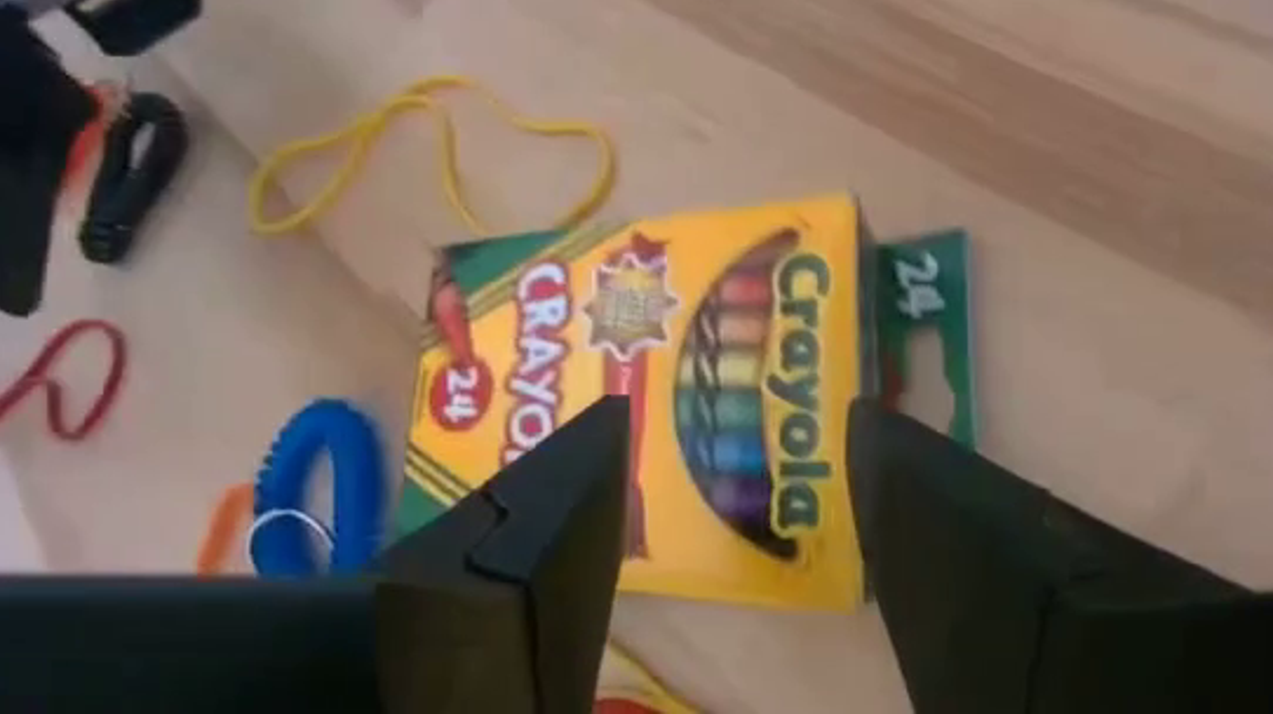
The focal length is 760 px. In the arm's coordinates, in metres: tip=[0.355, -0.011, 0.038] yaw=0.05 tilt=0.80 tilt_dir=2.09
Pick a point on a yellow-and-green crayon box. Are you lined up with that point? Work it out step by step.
Yellow-and-green crayon box: at (698, 311)
Going straight down, the gripper lands at: (801, 447)
Error right in the picture ≈ -0.018 m
Error up in the picture ≈ 0.026 m
Picture right, in the arm's axes = (cos(yaw), sin(yaw)) = (cos(0.05), sin(0.05)) = (0.999, 0.050)
Picture up, in the arm's axes = (-sin(yaw), cos(yaw)) = (-0.050, 0.999)
Move = error right × picture right + error up × picture up = -0.018 × (0.999, 0.050) + 0.026 × (-0.050, 0.999) = (-0.019, 0.025) m
Goal = tip + move = (0.355, -0.011) + (-0.019, 0.025) = (0.336, 0.014) m
Length of the move = √((-0.019)² + 0.025²) = 0.031 m
Lined up (within 0.02 m)? 0.031 ≥ 0.02, so no
